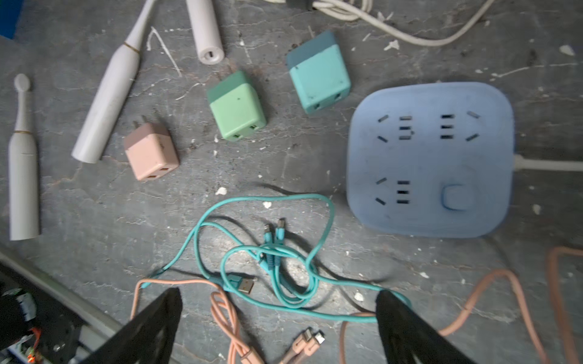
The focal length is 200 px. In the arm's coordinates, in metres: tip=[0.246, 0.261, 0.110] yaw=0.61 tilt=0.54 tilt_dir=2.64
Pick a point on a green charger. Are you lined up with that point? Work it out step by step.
Green charger: pixel (233, 99)
Spot straight below the gripper: (309, 242)
Error right in the picture ~ -0.063 m
Error up in the picture ~ 0.120 m
Picture right, in the arm's axes = (cos(yaw), sin(yaw)) = (cos(0.61), sin(0.61)) = (0.820, 0.573)
Picture up, in the arm's axes = (-sin(yaw), cos(yaw)) = (-0.573, 0.820)
Move = error right * picture right + error up * picture up = -0.063 * (0.820, 0.573) + 0.120 * (-0.573, 0.820) = (-0.120, 0.062) m
New position = tip + move = (0.246, 0.261) + (-0.120, 0.062) = (0.126, 0.323) m
Distance to move = sqrt((-0.120)**2 + 0.062**2) = 0.135 m
Lined up (within 0.02 m)? 0.135 >= 0.02, so no
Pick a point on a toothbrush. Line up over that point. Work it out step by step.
Toothbrush: pixel (116, 81)
Spot straight below the gripper: (309, 242)
Error right in the picture ~ -0.206 m
Error up in the picture ~ 0.154 m
Picture right, in the arm's axes = (cos(yaw), sin(yaw)) = (cos(0.61), sin(0.61)) = (0.820, 0.573)
Picture up, in the arm's axes = (-sin(yaw), cos(yaw)) = (-0.573, 0.820)
Move = error right * picture right + error up * picture up = -0.206 * (0.820, 0.573) + 0.154 * (-0.573, 0.820) = (-0.257, 0.008) m
New position = tip + move = (0.246, 0.261) + (-0.257, 0.008) = (-0.011, 0.269) m
Distance to move = sqrt((-0.257)**2 + 0.008**2) = 0.257 m
Already lined up (within 0.02 m)? 0.257 >= 0.02, so no
